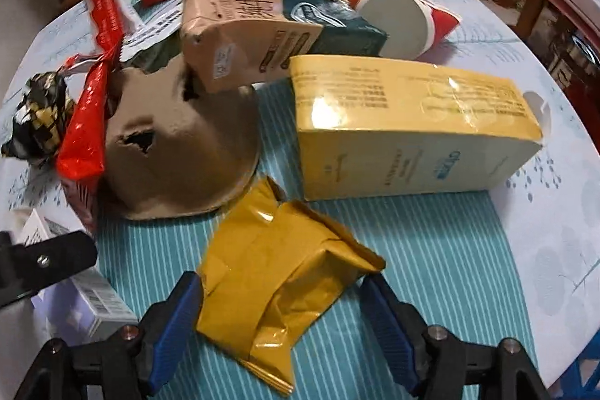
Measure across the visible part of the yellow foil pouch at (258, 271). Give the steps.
True size ≈ 6.1 cm
Endpoints: (212, 236), (320, 317)
Size in pixels = √((320 - 212)² + (317 - 236)²) = 135 px
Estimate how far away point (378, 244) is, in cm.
12.7
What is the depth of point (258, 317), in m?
0.100
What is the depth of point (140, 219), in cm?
13.8
